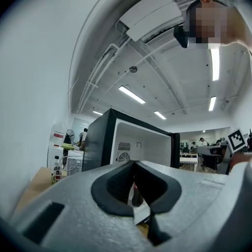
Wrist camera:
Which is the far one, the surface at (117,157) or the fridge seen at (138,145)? the fridge seen at (138,145)
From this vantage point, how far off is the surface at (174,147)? 1.2 feet
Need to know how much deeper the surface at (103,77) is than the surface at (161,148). 7.7 feet
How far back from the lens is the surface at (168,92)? 9.5 feet
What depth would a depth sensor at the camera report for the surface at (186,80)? 6.6 feet
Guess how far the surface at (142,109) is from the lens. 16.6 feet
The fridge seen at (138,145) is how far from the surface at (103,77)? 10.8 feet
